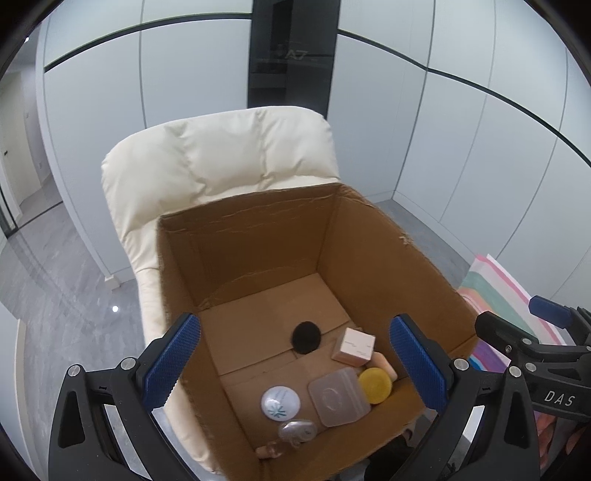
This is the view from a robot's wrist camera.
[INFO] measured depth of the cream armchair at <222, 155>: 415 mm
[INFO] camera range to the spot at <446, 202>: 1206 mm
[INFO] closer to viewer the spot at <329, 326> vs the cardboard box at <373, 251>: the cardboard box at <373, 251>
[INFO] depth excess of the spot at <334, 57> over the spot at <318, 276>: 211 mm
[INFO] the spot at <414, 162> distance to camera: 1331 mm
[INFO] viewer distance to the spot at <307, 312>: 419 mm
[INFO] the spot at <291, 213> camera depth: 348 mm
